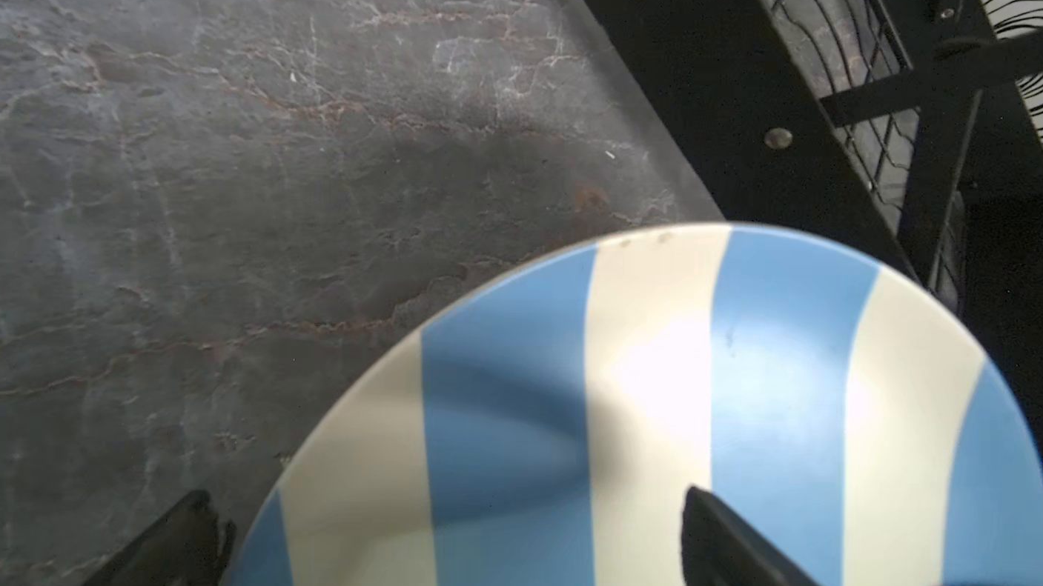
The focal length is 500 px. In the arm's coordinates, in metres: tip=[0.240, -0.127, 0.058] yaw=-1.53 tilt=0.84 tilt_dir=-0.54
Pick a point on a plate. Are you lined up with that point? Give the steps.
Plate: pixel (731, 358)
Spot straight below the gripper: (427, 503)
Error right in the picture ≈ 0.055 m
Error up in the picture ≈ 0.027 m
Picture right, in the arm's axes = (cos(yaw), sin(yaw)) = (cos(-1.53), sin(-1.53)) = (0.041, -0.999)
Picture up, in the arm's axes = (-sin(yaw), cos(yaw)) = (0.999, 0.041)
Move = error right × picture right + error up × picture up = 0.055 × (0.041, -0.999) + 0.027 × (0.999, 0.041) = (0.029, -0.054) m
Target = tip + move = (0.240, -0.127) + (0.029, -0.054) = (0.269, -0.181) m
Distance to move = √(0.029² + (-0.054)²) = 0.061 m
Lined up (within 0.02 m)? 0.061 ≥ 0.02, so no
